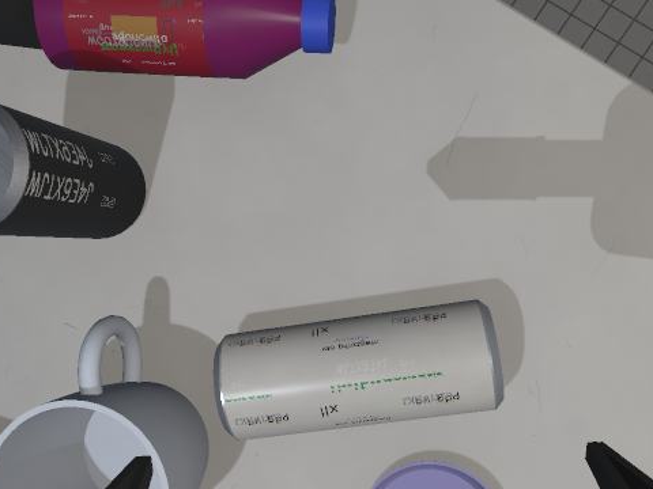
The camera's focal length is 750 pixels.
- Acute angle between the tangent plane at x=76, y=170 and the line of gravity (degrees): 0 deg
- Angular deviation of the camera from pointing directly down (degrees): 6 deg
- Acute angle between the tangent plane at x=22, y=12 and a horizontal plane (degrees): 90 deg
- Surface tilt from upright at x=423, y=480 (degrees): 90 deg
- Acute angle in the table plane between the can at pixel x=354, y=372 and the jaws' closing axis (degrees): 7 deg
